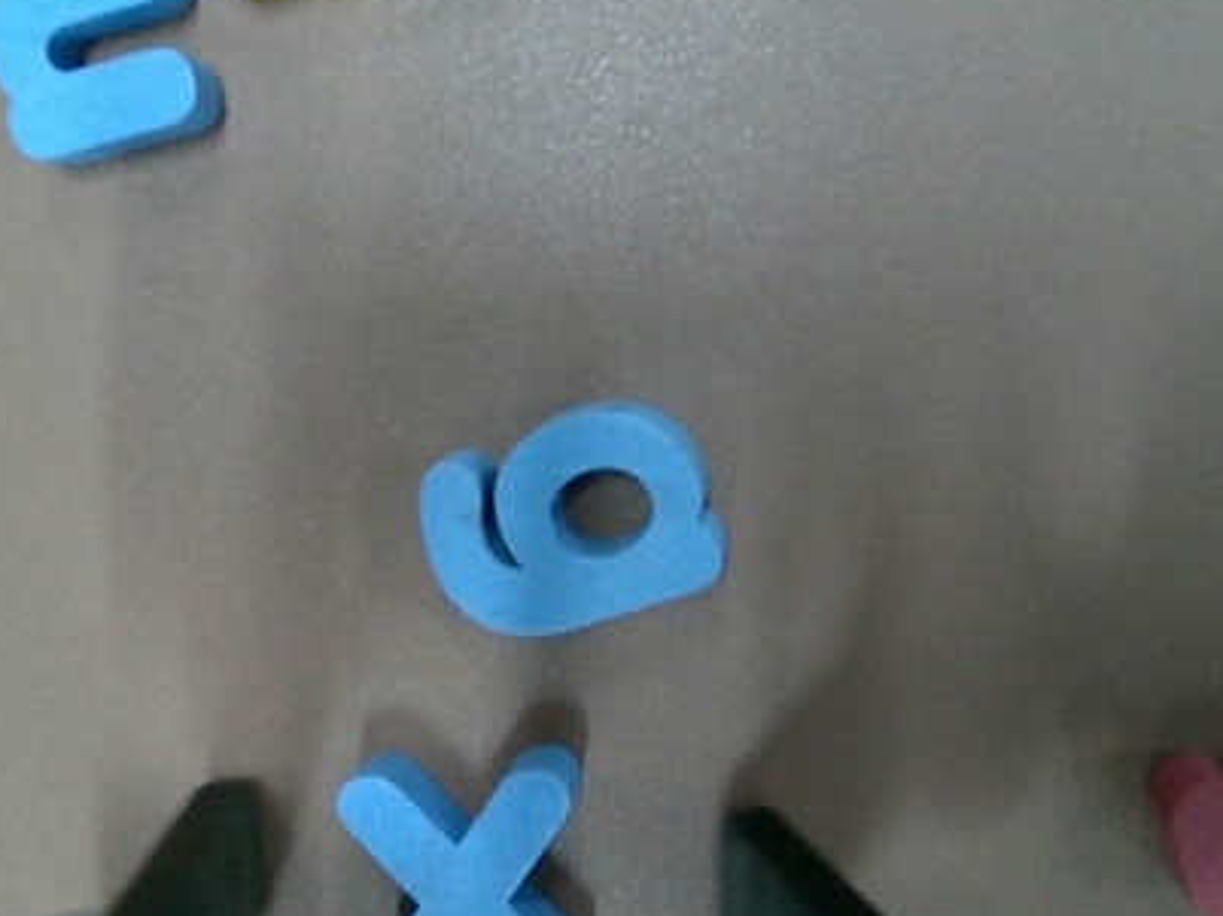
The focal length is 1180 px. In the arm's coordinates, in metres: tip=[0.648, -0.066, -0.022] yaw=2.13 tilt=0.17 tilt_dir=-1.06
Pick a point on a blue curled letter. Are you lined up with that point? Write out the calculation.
Blue curled letter: at (521, 573)
Spot straight below the gripper: (494, 826)
Offset right in the picture ≈ 0.010 m
Offset up in the picture ≈ 0.042 m
Picture right, in the arm's axes = (cos(yaw), sin(yaw)) = (cos(2.13), sin(2.13)) = (-0.531, 0.848)
Picture up, in the arm's axes = (-sin(yaw), cos(yaw)) = (-0.848, -0.531)
Move = offset right · picture right + offset up · picture up = 0.010 · (-0.531, 0.848) + 0.042 · (-0.848, -0.531) = (-0.041, -0.014) m
New position = tip + move = (0.648, -0.066) + (-0.041, -0.014) = (0.607, -0.080) m
Distance to move = √((-0.041)² + (-0.014)²) = 0.043 m
Lined up (within 0.02 m)? 0.043 ≥ 0.02, so no
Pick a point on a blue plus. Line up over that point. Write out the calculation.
Blue plus: at (466, 865)
Spot straight below the gripper: (494, 826)
Offset right in the picture ≈ 0.003 m
Offset up in the picture ≈ 0.006 m (measured parallel to the ground, though from here the point appears below the landing spot)
Picture right, in the arm's axes = (cos(yaw), sin(yaw)) = (cos(2.13), sin(2.13)) = (-0.531, 0.848)
Picture up, in the arm's axes = (-sin(yaw), cos(yaw)) = (-0.848, -0.531)
Move = offset right · picture right + offset up · picture up = 0.003 · (-0.531, 0.848) + 0.006 · (-0.848, -0.531) = (-0.007, -0.001) m
New position = tip + move = (0.648, -0.066) + (-0.007, -0.001) = (0.641, -0.067) m
Distance to move = √((-0.007)² + (-0.001)²) = 0.007 m
Already lined up (within 0.02 m)? 0.007 < 0.02, so yes
